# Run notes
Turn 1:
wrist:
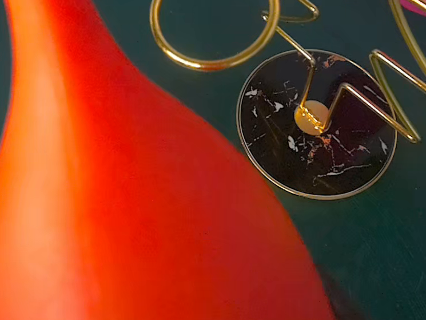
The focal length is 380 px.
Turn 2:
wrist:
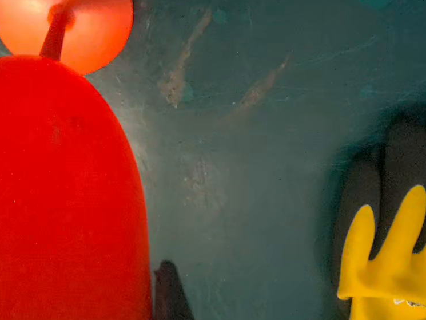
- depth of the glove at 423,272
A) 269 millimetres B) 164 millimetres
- A
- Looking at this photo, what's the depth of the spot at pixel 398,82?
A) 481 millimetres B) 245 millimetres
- B
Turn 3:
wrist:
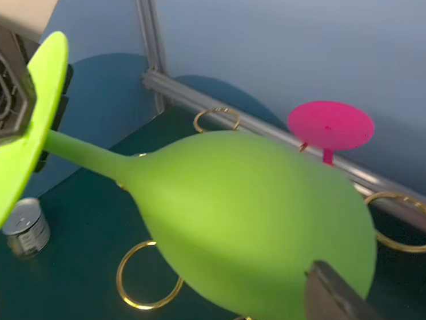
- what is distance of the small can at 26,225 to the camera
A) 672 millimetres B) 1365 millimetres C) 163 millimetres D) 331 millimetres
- A
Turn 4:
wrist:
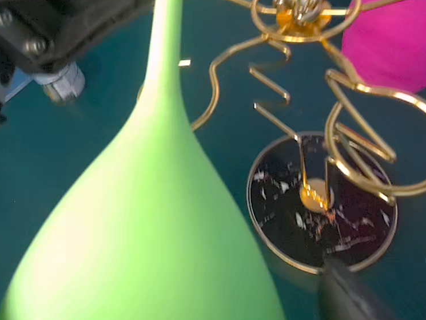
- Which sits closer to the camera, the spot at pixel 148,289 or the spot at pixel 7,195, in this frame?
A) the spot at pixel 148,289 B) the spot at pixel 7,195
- A
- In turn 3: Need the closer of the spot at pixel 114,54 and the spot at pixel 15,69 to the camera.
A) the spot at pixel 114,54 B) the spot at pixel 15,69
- B
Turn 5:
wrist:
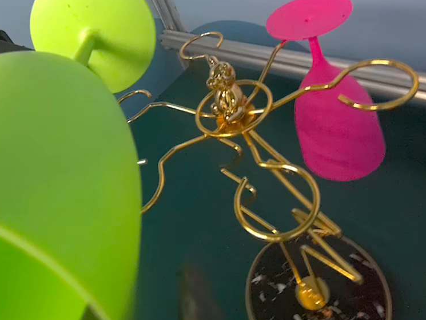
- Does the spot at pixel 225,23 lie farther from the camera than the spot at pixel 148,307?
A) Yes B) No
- A
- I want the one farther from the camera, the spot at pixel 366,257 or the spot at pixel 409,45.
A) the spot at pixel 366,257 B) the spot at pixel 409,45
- B
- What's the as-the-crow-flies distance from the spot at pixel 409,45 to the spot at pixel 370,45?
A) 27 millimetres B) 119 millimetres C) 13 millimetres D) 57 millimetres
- D
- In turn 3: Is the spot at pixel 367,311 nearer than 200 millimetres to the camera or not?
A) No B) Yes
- B
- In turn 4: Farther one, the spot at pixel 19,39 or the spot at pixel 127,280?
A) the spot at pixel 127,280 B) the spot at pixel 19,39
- B
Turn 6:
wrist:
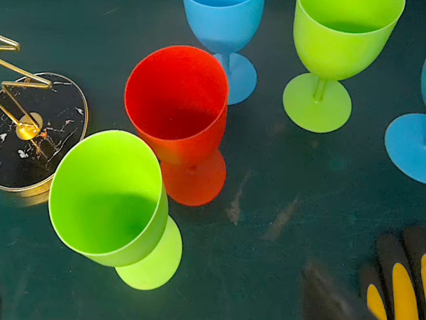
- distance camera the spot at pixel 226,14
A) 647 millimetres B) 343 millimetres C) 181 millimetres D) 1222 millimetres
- B
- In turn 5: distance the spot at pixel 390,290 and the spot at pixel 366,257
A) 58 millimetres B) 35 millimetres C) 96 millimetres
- B
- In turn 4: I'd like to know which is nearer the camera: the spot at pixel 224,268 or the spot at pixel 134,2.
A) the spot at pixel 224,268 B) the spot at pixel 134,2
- A
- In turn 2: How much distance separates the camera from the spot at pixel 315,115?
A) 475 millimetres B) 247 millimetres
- B
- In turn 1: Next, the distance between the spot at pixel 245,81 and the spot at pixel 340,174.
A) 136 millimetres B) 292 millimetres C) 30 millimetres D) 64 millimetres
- A
